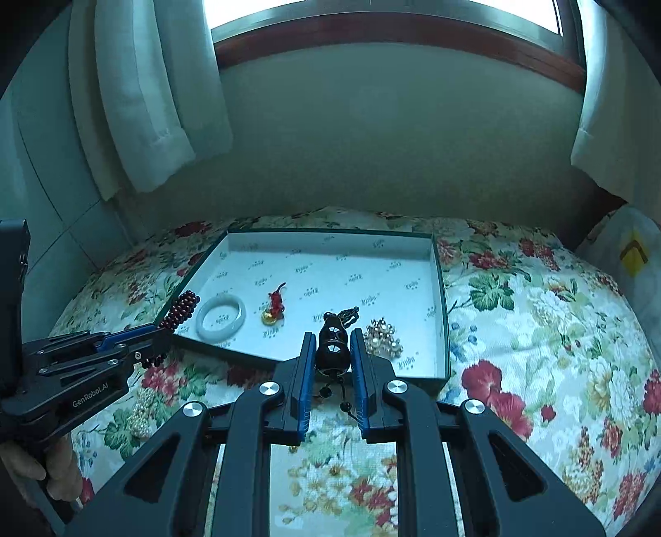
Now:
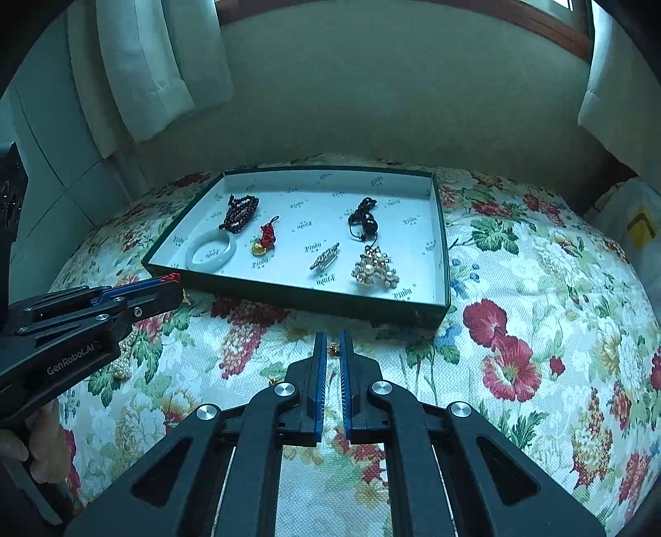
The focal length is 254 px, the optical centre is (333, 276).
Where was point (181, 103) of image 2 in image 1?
[182, 153]
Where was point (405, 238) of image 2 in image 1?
[408, 304]
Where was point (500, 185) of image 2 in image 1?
[496, 232]
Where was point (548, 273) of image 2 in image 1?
[542, 324]
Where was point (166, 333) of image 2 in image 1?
[184, 398]
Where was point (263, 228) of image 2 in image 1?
[271, 296]
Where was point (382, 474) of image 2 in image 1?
[393, 518]
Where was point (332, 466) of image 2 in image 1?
[350, 514]
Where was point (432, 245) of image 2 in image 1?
[433, 311]
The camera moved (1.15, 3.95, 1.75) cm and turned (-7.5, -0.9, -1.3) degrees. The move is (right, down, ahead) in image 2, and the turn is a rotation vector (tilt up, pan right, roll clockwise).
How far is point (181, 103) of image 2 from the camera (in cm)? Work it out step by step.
Match in image 1: (182, 153)
Lens distortion: too large to triangulate
Depth by eye ~ 31.4 cm
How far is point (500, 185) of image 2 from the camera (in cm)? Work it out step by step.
Match in image 1: (496, 232)
Lens distortion: too large to triangulate
Depth by eye ~ 37.6 cm
